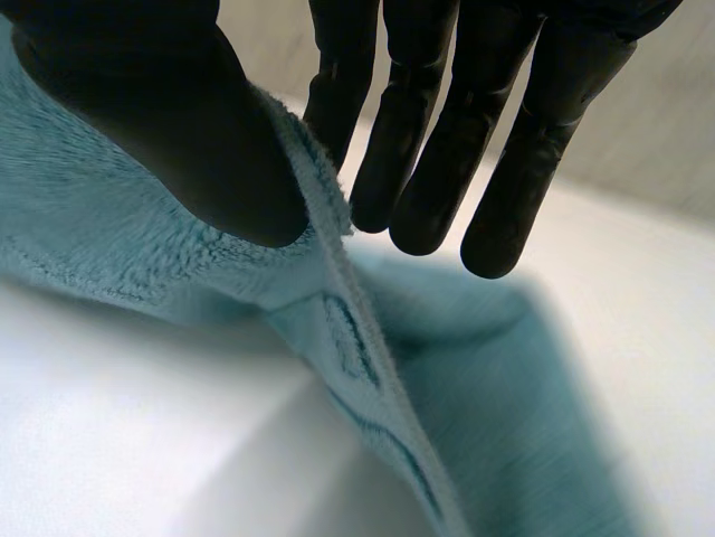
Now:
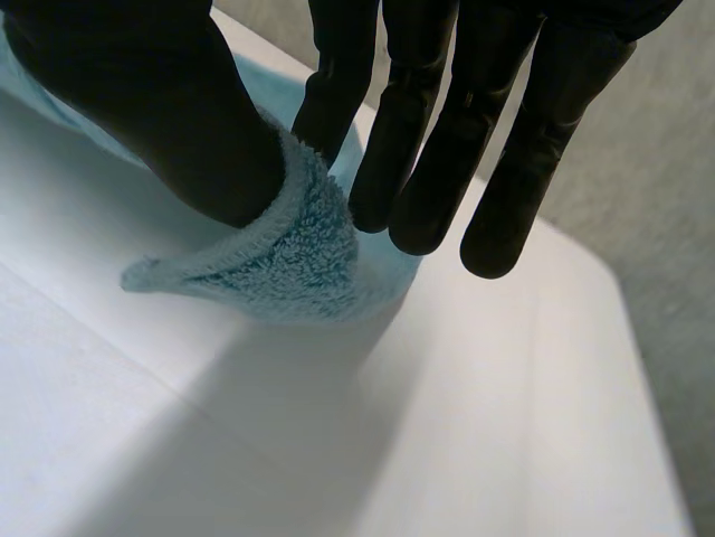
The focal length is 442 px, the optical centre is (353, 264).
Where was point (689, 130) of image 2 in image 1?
out of view
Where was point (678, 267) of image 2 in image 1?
out of view
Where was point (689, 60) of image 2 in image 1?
out of view
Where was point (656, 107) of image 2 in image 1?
out of view
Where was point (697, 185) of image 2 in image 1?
out of view
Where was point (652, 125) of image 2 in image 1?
out of view
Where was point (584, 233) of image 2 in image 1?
out of view
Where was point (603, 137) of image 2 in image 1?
out of view
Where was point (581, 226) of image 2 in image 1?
out of view
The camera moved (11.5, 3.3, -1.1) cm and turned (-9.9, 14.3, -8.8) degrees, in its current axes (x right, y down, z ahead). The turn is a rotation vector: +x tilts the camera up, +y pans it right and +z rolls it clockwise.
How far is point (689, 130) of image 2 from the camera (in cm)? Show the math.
Same point in image 1: out of view, so can't triangulate
Depth by eye ≈ 52.9 cm
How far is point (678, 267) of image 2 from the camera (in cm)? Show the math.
Same point in image 1: out of view, so can't triangulate
Depth by eye ≈ 60.2 cm
